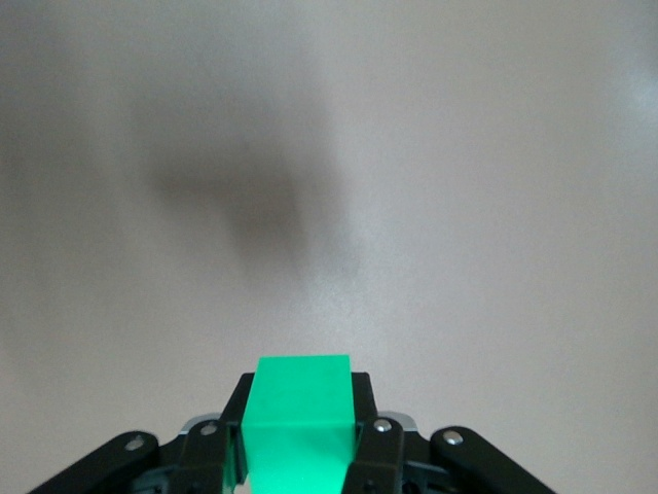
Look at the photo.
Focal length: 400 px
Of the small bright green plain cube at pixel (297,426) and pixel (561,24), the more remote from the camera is pixel (561,24).
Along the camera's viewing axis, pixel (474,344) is 308 millimetres out.
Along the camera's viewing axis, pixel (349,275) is 294 millimetres out.
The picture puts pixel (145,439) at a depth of 110 millimetres.
